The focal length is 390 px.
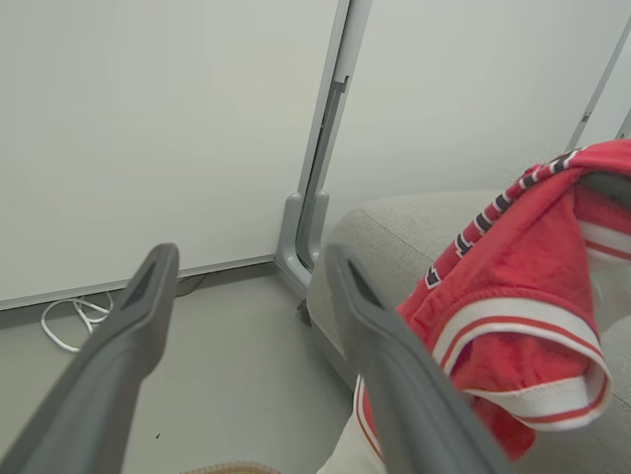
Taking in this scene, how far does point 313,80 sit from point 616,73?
45.48 inches

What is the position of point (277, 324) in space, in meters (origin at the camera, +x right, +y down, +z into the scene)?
(-0.082, 0.190, 0.841)

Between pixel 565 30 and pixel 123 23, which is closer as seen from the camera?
pixel 123 23

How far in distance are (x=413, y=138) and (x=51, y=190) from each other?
0.814m

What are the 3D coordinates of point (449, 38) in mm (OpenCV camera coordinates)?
(299, -447, 897)

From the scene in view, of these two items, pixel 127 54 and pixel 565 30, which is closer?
pixel 127 54

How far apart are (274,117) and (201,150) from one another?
161mm

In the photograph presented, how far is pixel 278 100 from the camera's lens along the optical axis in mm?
737

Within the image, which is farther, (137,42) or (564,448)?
(137,42)

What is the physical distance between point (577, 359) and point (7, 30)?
2.178ft

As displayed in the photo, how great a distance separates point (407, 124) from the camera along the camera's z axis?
0.968 m

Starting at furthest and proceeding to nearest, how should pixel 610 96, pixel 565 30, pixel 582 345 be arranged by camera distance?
1. pixel 610 96
2. pixel 565 30
3. pixel 582 345

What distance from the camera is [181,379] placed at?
2.171 feet

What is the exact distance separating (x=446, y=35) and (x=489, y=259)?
0.846 metres

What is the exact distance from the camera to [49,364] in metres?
0.613

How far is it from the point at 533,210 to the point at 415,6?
0.765 meters

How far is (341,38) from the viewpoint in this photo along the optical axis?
0.752 meters

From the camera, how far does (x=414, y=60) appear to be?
876 mm

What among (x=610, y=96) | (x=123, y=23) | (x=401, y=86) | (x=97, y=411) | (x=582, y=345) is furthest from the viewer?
(x=610, y=96)

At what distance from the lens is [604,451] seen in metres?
0.358

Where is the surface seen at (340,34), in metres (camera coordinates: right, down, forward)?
(0.049, -0.389, 0.747)

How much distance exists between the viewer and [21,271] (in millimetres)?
605

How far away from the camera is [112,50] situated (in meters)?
0.531
